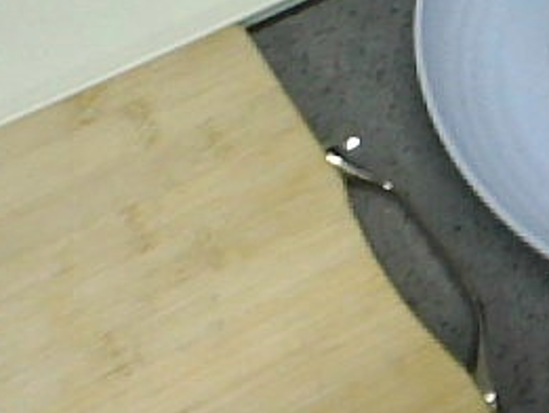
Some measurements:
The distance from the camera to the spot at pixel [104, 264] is 35.2 cm.
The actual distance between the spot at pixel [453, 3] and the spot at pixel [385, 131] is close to 5.5 cm.
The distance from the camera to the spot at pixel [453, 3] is 38.9 cm.
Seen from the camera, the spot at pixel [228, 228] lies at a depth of 35.4 cm.
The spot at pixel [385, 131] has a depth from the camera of 38.5 cm.
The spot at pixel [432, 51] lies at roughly 37.2 cm from the camera.
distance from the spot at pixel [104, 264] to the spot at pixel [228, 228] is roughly 4.3 cm
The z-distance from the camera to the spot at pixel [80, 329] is 34.1 cm.
